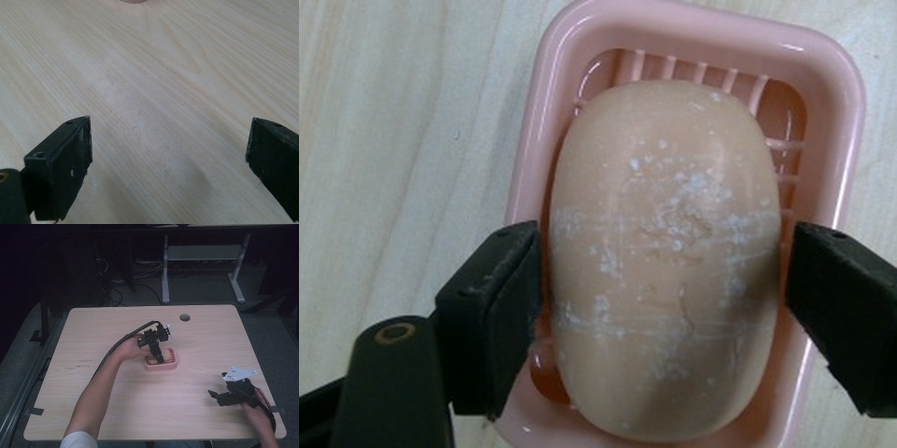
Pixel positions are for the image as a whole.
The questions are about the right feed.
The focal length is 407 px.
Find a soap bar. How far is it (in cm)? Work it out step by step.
Pixel: (664, 260)
Edge pixels: (550, 261), (778, 261)
Span in pixels = 778 − 550 = 228 px
Actual span ≈ 4.6 cm
Depth = focal length × actual span ÷ span in pixels = 407 × 4.6 ÷ 228 = 8.2 cm
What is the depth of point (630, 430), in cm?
8.5
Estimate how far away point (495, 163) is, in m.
0.132
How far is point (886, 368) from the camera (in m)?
0.067
